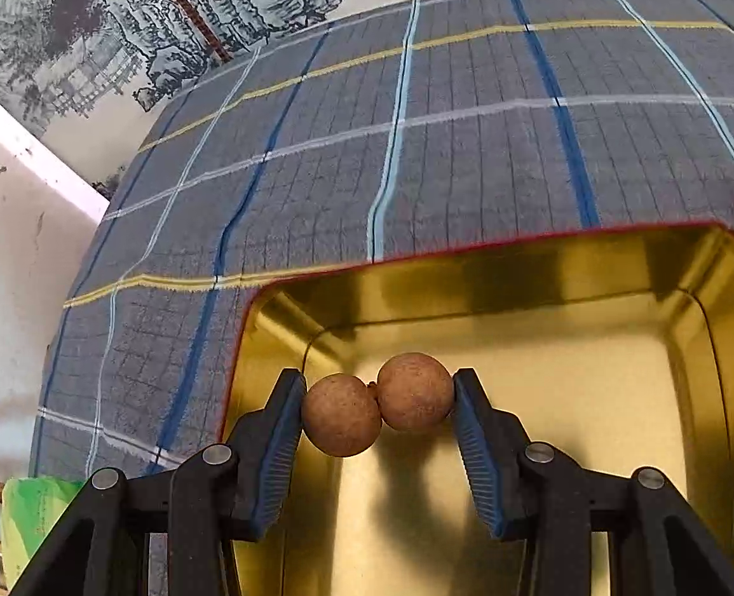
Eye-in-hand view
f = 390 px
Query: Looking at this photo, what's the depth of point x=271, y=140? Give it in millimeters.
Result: It's about 282 mm away.
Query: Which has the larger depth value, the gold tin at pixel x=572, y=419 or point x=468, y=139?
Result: point x=468, y=139
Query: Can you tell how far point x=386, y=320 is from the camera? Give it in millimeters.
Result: Point x=386, y=320 sits about 162 mm away.
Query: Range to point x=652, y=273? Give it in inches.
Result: Somewhere near 4.4 in.
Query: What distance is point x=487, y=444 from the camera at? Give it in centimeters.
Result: About 8.2 cm.
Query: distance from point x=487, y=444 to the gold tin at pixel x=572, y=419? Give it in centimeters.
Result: Approximately 6.3 cm.
